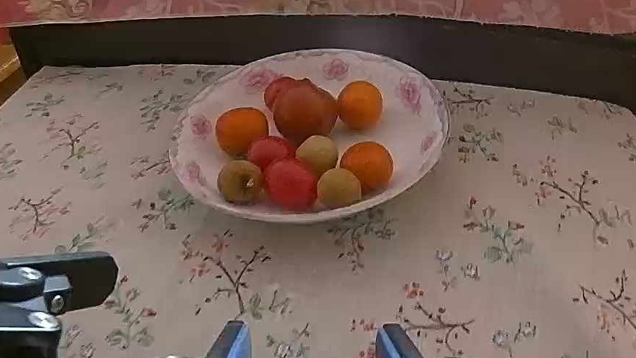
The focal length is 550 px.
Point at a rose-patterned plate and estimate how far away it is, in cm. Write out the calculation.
Pixel: (413, 126)
Edge pixels: (173, 136), (447, 136)
Size in pixels = 447 - 173 = 274 px
Actual size ≈ 18.0 cm
Depth = focal length · actual size / size in pixels = 550 · 18.0 / 274 = 36.1 cm
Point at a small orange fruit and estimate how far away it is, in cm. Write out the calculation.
Pixel: (239, 126)
Edge pixels: (219, 144), (261, 111)
Size in pixels = √((261 - 219)² + (144 - 111)²) = 53 px
Actual size ≈ 3.5 cm
Depth = focal length · actual size / size in pixels = 550 · 3.5 / 53 = 36.3 cm
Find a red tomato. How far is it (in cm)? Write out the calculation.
Pixel: (291, 181)
Edge pixels: (268, 166), (314, 201)
Size in pixels = √((314 - 268)² + (201 - 166)²) = 58 px
Actual size ≈ 3.4 cm
Depth = focal length · actual size / size in pixels = 550 · 3.4 / 58 = 32.2 cm
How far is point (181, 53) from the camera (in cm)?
47.9
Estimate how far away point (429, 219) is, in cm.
32.0
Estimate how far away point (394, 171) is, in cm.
33.5
